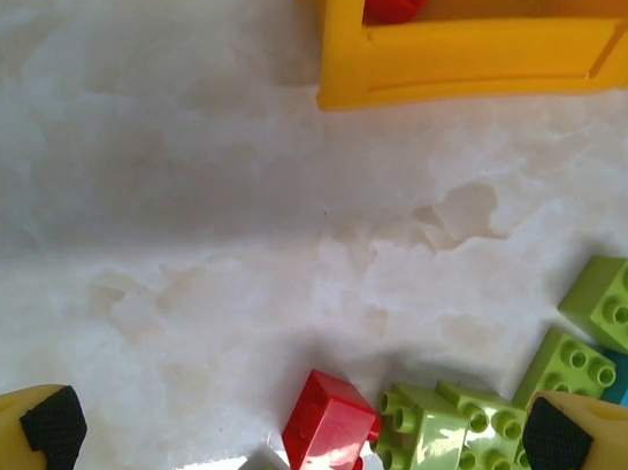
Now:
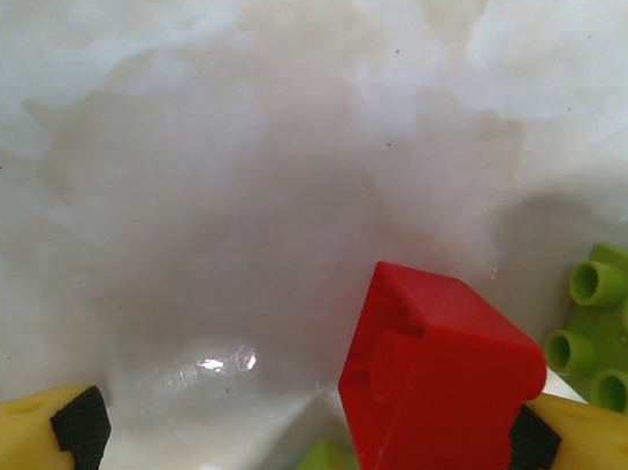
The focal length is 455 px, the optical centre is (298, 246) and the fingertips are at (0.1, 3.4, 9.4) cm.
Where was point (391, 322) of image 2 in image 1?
[314, 399]
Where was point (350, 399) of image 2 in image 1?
[288, 439]
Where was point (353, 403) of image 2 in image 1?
[289, 441]
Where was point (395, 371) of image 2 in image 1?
[313, 418]
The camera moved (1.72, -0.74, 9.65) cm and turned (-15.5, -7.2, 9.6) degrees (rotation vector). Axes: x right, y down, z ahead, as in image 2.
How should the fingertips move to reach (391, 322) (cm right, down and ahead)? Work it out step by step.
Match in image 1: (314, 399)
Lens distortion: small
With the camera's turn undone = (314, 399) rotated by (15.5, 7.2, -9.6) degrees = (384, 263)
Parallax in y = 263 - 322 = -59 px
Pixels from centre = 263 - 246 = 17 px
Depth = (focal length × move down - pixels from centre × move ahead) / parallax = (455 × (-0.74) - 17 × 9.65) / (-59) = (-336.7 - 164.05) / (-59) = -500.75 / (-59) = 8.5 cm
Right of the camera = (x - centre x) × depth / focal length = (391 - 298) × 8.5 / 455 = 1.7 cm
Down from the camera = (y - centre y) × depth / focal length = (322 - 246) × 8.5 / 455 = 1.4 cm
Offset = (right, down, depth) - fingertips = (1.7, 1.4, 8.5) - (0.1, 3.4, 9.4) = (1.6, -2.0, -0.9) cm
Would the fingertips close on that exact spot? no
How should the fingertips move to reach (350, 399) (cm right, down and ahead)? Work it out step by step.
Match in image 1: (288, 439)
Lens distortion: small
With the camera's turn undone = (288, 439) rotated by (15.5, 7.2, -9.6) degrees = (365, 302)
Parallax in y = 302 - 399 = -97 px
Pixels from centre = 302 - 246 = 56 px
Depth = (focal length × move down - pixels from centre × move ahead) / parallax = (455 × (-0.74) - 56 × 9.65) / (-97) = (-336.7 - 540.4) / (-97) = -877.1 / (-97) = 9.0 cm
Right of the camera = (x - centre x) × depth / focal length = (350 - 298) × 9.0 / 455 = 1.0 cm
Down from the camera = (y - centre y) × depth / focal length = (399 - 246) × 9.0 / 455 = 3.0 cm
Offset = (right, down, depth) - fingertips = (1.0, 3.0, 9.0) - (0.1, 3.4, 9.4) = (0.9, -0.4, -0.4) cm
Would the fingertips close on that exact spot? yes
